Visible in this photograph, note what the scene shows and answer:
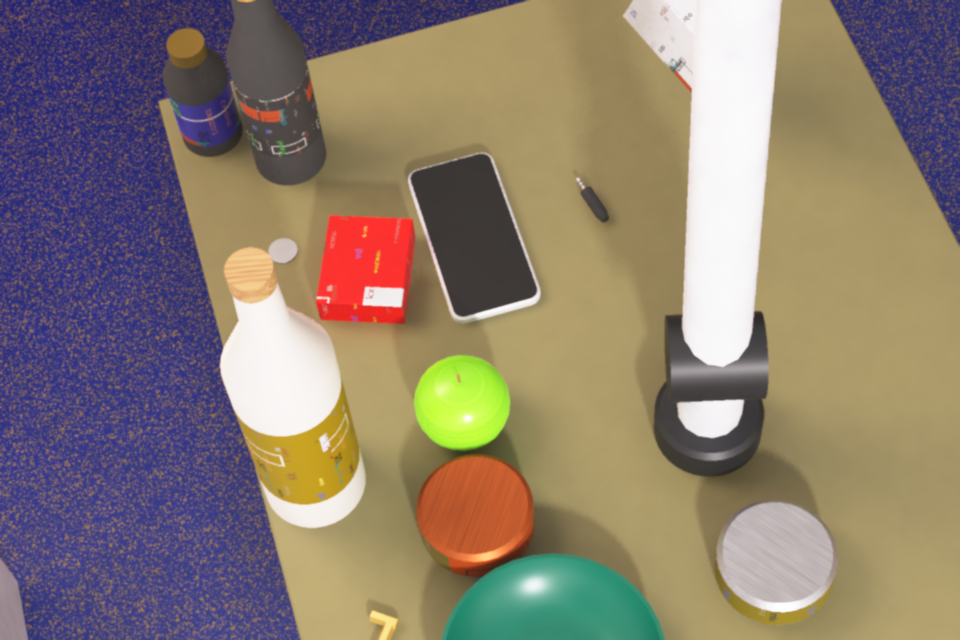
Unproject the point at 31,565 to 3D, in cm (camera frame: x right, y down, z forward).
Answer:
(-55.5, 30.4, 226.0)

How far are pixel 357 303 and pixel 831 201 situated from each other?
0.391 meters

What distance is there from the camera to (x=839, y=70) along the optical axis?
5.043 ft

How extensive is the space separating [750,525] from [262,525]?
3.558 feet

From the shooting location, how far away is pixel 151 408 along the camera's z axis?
7.752ft

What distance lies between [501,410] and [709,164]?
1.030ft

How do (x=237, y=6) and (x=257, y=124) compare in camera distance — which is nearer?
(x=237, y=6)

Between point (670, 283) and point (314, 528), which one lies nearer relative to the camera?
point (314, 528)

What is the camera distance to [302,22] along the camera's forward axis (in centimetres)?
267.5

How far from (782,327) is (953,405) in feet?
0.464

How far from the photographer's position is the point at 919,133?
2512mm

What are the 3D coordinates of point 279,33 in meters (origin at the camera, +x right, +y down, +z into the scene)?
(-0.151, -0.216, 1.374)

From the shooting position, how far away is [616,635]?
128.7 centimetres

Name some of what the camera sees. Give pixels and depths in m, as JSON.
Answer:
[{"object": "coin", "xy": [283, 251], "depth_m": 1.474}, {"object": "bottle", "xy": [289, 400], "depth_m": 1.188}]

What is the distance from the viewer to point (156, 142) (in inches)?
101.55

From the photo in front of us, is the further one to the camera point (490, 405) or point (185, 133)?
point (185, 133)

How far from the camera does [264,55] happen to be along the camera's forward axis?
137.6cm

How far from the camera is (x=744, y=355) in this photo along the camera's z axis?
124.5cm
